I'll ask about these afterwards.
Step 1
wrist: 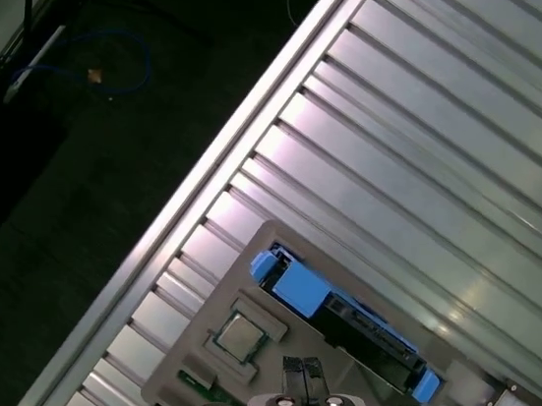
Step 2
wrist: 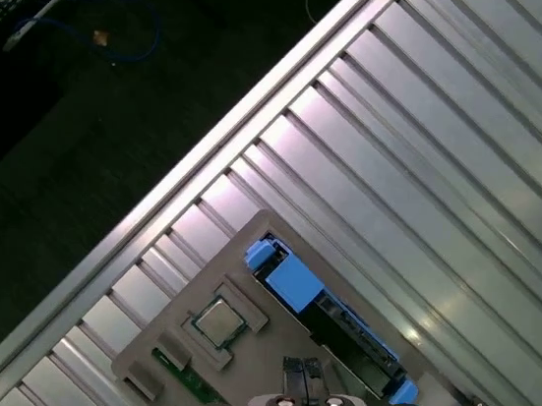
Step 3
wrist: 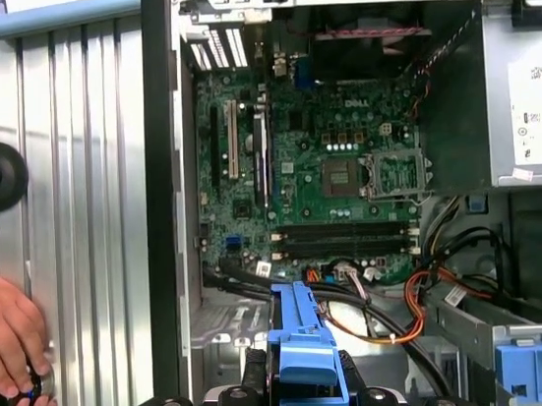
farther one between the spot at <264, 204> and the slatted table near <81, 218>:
the slatted table near <81, 218>
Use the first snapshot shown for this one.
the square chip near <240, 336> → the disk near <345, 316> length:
0.160 m
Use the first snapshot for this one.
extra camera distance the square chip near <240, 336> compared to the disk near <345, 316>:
0.132 m
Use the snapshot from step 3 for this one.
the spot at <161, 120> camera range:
0.284 m
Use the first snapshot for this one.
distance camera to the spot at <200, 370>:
0.344 m
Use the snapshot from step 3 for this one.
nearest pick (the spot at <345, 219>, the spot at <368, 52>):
the spot at <368, 52>
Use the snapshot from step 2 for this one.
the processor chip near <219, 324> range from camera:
0.344 m
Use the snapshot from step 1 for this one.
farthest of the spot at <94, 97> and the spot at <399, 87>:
the spot at <94, 97>
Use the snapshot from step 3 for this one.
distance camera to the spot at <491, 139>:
0.291 m
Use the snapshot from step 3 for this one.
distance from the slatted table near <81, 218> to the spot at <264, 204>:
0.236 m
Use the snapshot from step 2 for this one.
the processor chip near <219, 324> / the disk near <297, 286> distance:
0.160 m
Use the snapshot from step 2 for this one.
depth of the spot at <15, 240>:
1.159 m
